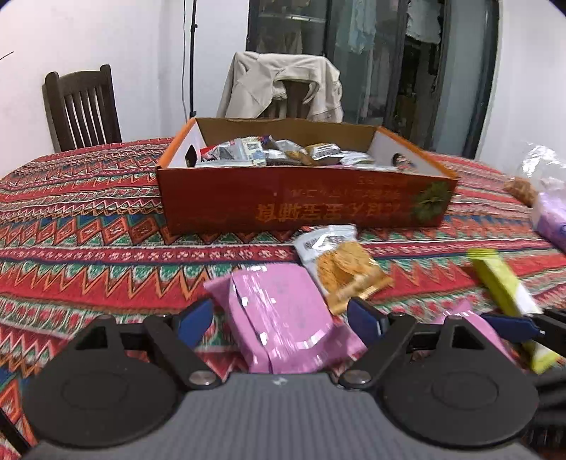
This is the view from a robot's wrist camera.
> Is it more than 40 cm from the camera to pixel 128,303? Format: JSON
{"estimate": false}
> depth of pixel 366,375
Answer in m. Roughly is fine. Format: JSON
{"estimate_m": 0.06}
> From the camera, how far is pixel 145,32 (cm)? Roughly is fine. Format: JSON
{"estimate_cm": 100}
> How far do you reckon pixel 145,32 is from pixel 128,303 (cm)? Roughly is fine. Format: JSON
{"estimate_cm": 158}
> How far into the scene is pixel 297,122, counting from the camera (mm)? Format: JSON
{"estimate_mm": 403}
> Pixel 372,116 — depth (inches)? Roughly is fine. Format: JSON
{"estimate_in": 88}
